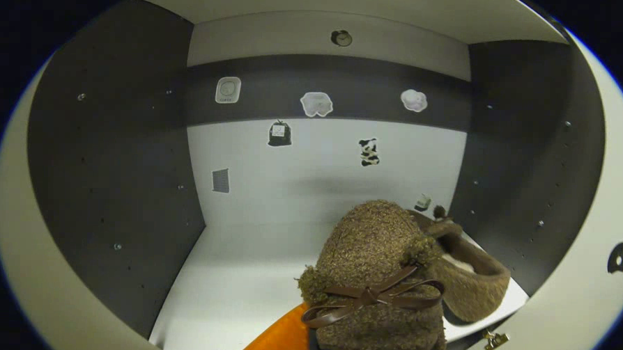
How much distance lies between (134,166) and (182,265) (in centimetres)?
17.7

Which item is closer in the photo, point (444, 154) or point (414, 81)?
point (414, 81)

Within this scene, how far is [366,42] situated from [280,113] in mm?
182

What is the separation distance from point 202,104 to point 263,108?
95mm

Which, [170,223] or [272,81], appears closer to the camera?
[170,223]

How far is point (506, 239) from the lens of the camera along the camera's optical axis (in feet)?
0.750

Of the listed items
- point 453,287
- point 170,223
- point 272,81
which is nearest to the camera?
point 453,287

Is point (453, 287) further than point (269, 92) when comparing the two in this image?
No

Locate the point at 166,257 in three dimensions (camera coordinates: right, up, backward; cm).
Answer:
(-19.0, -11.0, -22.4)

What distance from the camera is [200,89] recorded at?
281 mm

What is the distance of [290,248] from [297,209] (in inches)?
3.11

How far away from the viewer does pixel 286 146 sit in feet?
1.082

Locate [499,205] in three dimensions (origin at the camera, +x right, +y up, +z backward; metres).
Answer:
(0.292, -0.040, -0.254)

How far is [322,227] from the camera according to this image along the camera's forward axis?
36.9 cm

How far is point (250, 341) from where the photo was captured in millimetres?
157

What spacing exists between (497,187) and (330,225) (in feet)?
0.975

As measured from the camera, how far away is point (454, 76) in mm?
298

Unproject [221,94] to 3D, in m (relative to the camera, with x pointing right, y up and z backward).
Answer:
(-0.131, 0.139, -0.289)

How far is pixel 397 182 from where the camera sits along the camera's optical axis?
369 mm

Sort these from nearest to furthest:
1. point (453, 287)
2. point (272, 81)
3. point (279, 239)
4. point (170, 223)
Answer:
point (453, 287), point (170, 223), point (272, 81), point (279, 239)

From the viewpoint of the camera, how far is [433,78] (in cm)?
30.1

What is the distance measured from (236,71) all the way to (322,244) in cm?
32.3

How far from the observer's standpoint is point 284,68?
28.5cm
